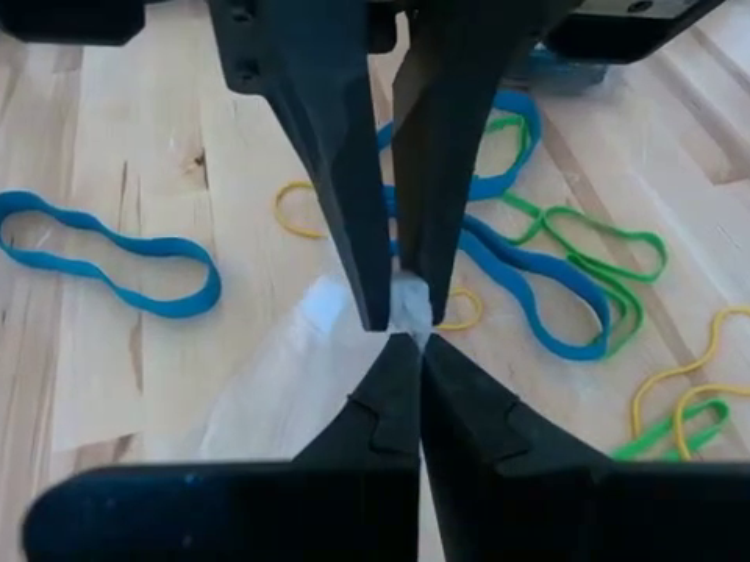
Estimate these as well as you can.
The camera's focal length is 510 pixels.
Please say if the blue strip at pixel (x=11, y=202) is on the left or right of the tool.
left
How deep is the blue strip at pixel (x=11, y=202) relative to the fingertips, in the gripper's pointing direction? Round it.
21 cm
